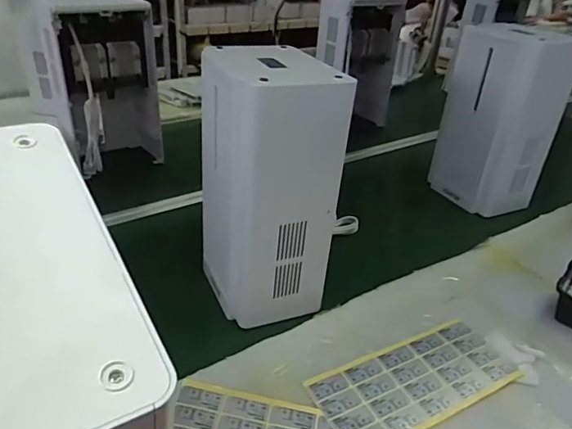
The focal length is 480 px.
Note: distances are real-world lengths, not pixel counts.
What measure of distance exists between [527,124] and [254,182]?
64.1 cm

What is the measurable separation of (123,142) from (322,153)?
73.8 centimetres

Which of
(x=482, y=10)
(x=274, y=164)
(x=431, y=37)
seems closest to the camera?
(x=274, y=164)

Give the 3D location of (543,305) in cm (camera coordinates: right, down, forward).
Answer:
(39.2, 13.9, 72.5)

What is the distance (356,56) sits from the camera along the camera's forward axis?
1283 millimetres

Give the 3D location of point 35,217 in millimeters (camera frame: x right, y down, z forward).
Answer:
(-120, 1, 225)

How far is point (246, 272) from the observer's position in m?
0.633

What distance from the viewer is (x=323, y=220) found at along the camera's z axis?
63.7 centimetres

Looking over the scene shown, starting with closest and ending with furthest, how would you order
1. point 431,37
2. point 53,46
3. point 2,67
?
point 53,46 → point 2,67 → point 431,37

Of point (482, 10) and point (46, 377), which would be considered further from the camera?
point (482, 10)

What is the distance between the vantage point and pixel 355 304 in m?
0.701

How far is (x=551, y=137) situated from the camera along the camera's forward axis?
963 mm

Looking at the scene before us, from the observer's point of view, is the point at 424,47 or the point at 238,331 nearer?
the point at 238,331

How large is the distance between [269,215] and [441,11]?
152.9 cm

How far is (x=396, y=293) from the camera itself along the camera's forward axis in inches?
29.50

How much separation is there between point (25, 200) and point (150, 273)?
0.578m

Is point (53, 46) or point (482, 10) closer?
point (53, 46)

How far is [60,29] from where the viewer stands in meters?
0.881

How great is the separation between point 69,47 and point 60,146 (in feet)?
2.484

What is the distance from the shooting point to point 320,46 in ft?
4.247

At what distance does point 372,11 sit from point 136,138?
69.3 centimetres

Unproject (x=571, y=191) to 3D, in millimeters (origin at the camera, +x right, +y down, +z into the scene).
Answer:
(678, -54, 1145)

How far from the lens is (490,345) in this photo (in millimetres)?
674
